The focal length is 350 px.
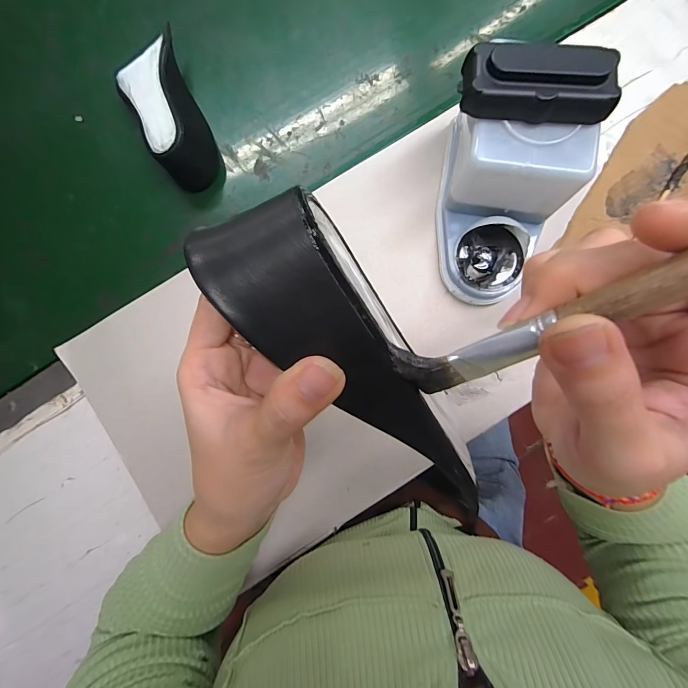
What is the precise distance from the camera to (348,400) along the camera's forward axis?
142 millimetres

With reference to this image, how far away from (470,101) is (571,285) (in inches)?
8.67

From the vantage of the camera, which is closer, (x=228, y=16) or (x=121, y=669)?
(x=121, y=669)

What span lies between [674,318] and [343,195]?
0.319 metres

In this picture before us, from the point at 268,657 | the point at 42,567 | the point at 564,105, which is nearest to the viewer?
the point at 268,657

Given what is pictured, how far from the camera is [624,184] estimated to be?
1.161ft

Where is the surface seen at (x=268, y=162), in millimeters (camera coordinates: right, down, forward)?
(-85, -207, 397)

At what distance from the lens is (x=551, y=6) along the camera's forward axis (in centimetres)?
38.6

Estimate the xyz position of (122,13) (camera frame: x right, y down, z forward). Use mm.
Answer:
(-263, -391, 414)

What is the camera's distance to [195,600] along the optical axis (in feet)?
0.715

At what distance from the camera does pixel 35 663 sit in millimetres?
351

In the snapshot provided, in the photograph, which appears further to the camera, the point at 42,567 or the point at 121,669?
the point at 42,567

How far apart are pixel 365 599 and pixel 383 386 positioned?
14.9cm

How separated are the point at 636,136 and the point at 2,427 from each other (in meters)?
0.727

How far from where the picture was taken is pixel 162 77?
0.366 m

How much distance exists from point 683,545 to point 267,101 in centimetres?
55.0

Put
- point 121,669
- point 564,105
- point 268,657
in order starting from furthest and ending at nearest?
point 564,105 → point 121,669 → point 268,657

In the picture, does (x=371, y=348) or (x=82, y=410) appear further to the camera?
(x=82, y=410)

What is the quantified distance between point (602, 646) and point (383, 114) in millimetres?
483

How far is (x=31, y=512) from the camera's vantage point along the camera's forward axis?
366 millimetres

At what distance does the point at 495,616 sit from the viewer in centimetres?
19.8

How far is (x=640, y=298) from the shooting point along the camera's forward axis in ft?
0.310

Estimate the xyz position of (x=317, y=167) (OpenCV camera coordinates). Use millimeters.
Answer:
(-30, -200, 394)
